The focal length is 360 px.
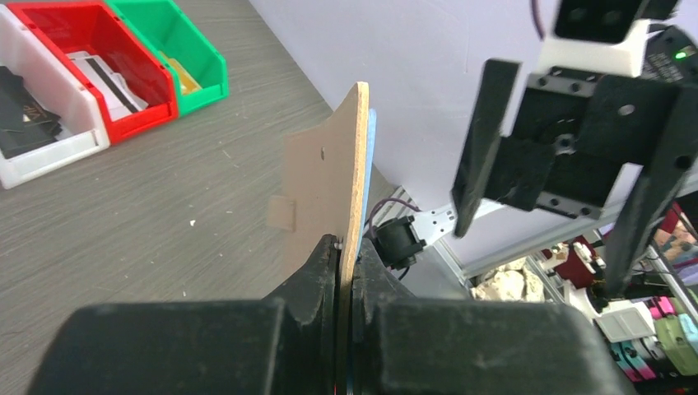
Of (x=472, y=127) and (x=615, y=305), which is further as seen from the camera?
(x=615, y=305)

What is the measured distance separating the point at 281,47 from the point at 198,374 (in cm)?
97.2

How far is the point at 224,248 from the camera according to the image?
53.5cm

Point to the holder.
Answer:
(329,181)

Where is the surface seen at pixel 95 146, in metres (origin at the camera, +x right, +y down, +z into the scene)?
(-0.321, -0.067, 0.445)

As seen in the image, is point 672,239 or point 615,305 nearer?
point 672,239

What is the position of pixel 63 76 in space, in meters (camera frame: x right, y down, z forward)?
(-0.336, -0.146, 0.414)

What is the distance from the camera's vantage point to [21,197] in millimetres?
396

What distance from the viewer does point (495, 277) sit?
0.919m

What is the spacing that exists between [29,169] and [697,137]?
0.568 m

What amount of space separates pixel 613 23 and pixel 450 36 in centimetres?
59.7

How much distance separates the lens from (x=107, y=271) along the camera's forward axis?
0.418 metres

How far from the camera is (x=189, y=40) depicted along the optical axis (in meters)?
0.609

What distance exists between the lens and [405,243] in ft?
2.021

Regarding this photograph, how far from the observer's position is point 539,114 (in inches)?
9.67

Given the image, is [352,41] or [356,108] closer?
[356,108]

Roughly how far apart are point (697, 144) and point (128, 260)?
53.3 centimetres

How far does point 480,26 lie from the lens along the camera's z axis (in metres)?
0.719
